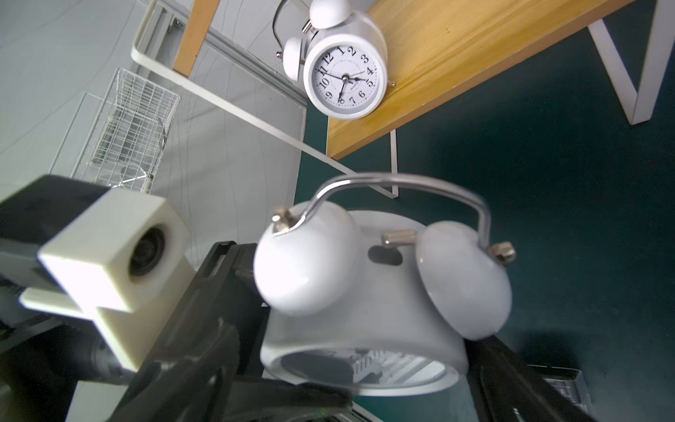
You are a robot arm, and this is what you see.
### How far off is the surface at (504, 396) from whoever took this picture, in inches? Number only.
2.8

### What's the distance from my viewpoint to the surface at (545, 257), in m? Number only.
0.257

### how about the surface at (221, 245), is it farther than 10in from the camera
no

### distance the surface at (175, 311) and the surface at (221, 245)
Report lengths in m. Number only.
0.043

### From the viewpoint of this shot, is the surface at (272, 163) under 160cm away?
yes

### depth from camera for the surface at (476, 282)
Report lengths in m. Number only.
0.069

